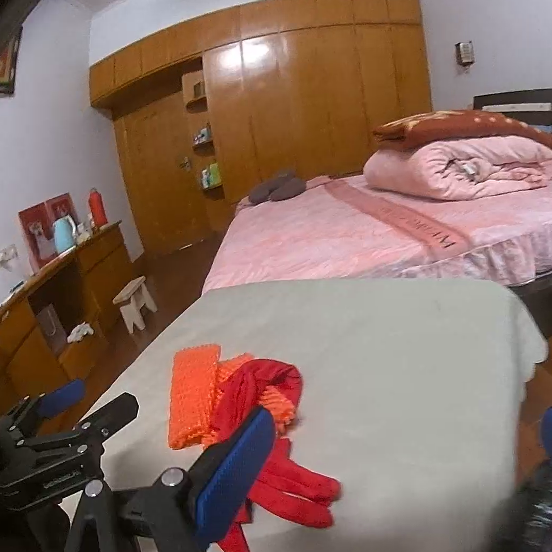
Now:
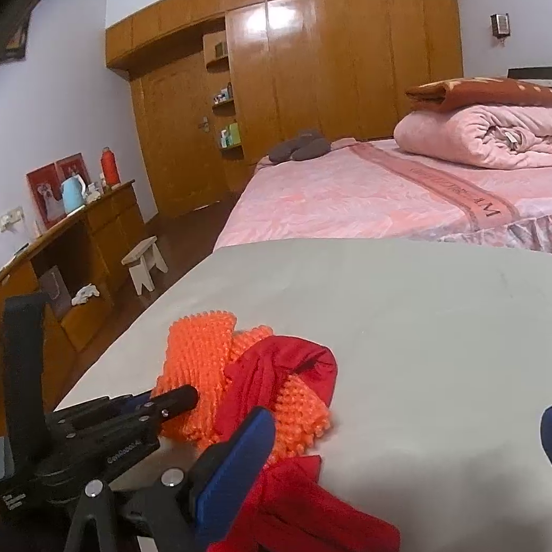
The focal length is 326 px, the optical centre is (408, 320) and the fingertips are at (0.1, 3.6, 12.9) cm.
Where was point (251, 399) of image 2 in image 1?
[239, 406]
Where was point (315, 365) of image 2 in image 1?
[285, 378]
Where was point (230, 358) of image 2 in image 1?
[217, 381]
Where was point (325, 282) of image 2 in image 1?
[296, 318]
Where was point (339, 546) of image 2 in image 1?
[301, 495]
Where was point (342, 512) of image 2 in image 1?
[304, 474]
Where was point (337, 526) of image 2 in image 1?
[300, 483]
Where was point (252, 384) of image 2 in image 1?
[239, 394]
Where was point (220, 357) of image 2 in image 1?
[209, 381]
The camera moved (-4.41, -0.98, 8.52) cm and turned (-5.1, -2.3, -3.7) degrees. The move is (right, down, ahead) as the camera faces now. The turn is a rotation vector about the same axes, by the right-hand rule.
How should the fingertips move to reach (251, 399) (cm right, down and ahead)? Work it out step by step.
Same point in image 1: (239, 406)
Lens distortion: too large to triangulate
Depth ≈ 19.6 cm
Right of the camera ≈ -10.6 cm
Down from the camera ≈ 5.3 cm
From the fingertips = (right, down, depth) - fingertips = (-10.6, 5.3, 19.6) - (0.1, 3.6, 12.9) = (-10.7, 1.7, 6.7) cm
Is that point where the fingertips would close? no
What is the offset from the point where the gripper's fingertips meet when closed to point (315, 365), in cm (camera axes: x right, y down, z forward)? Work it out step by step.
Same point in image 1: (285, 378)
Lens distortion: too large to triangulate
Depth ≈ 24.3 cm
Right of the camera ≈ -7.2 cm
Down from the camera ≈ 3.4 cm
From the fingertips = (right, down, depth) - fingertips = (-7.2, 3.4, 24.3) - (0.1, 3.6, 12.9) = (-7.3, -0.2, 11.4) cm
Is that point where the fingertips would close? no
